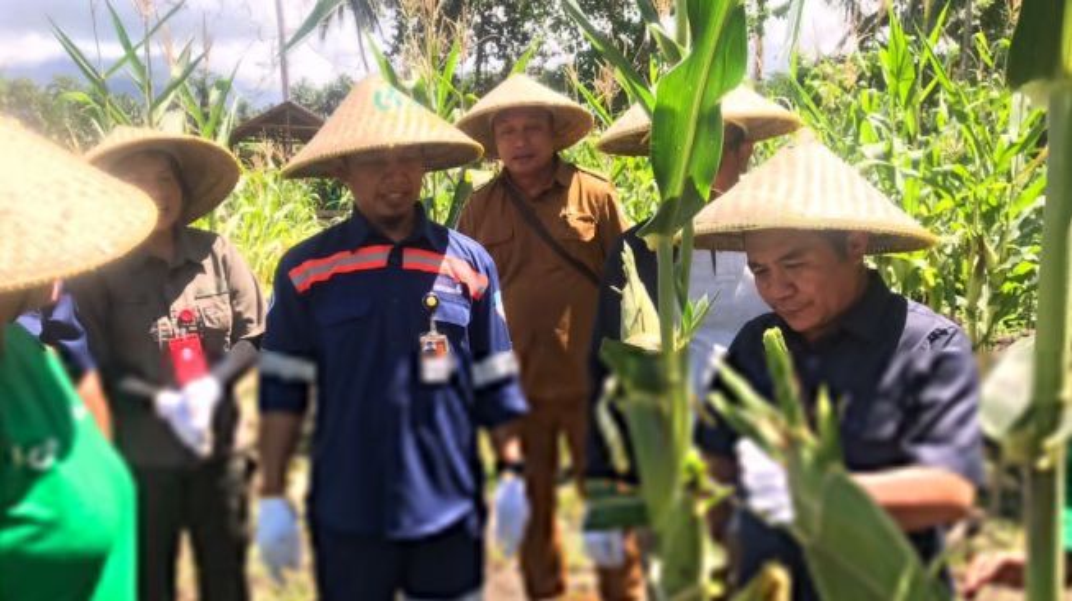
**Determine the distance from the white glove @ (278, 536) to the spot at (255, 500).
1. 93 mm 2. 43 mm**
1

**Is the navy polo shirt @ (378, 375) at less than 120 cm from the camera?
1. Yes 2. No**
2

